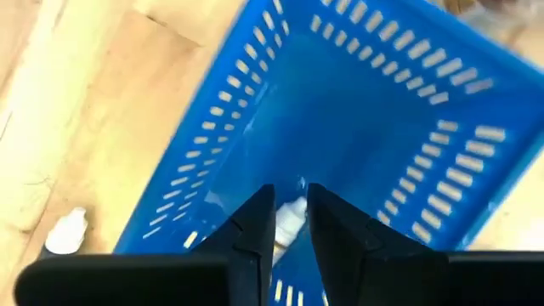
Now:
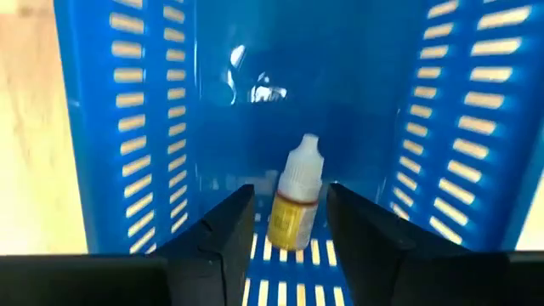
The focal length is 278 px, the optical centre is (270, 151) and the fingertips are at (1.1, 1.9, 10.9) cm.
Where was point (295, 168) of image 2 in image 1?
[285, 218]
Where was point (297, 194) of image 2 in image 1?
[280, 238]
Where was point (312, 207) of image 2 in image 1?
[285, 250]
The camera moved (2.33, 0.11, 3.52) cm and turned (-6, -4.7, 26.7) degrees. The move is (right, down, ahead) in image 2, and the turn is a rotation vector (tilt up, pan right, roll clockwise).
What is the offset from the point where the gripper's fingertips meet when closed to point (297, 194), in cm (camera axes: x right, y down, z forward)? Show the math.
In image 1: (280, 238)
Lens distortion: small
Without the rotation = (280, 238) rotated by (6, 4.7, -26.7) degrees = (333, 190)
Disparity in x = 333 - 297 = 36 px
Pixels from centre = 333 - 270 = 63 px
Depth = (focal length * move right - pixels from centre * move ahead) / disparity = (278 * 2.33 - 63 * 3.52) / 36 = (647.74 - 221.76) / 36 = 425.98 / 36 = 11.8 cm
Right of the camera = (x - centre x) * depth / focal length = (297 - 270) * 11.8 / 278 = 1.1 cm
Down from the camera = (y - centre y) * depth / focal length = (194 - 151) * 11.8 / 278 = 1.8 cm
From the fingertips = (right, down, depth) - fingertips = (1.1, 1.8, 11.8) - (1.1, 1.9, 10.9) = (0.0, -0.1, 0.9) cm
Would closing now pinch that exact spot? maybe
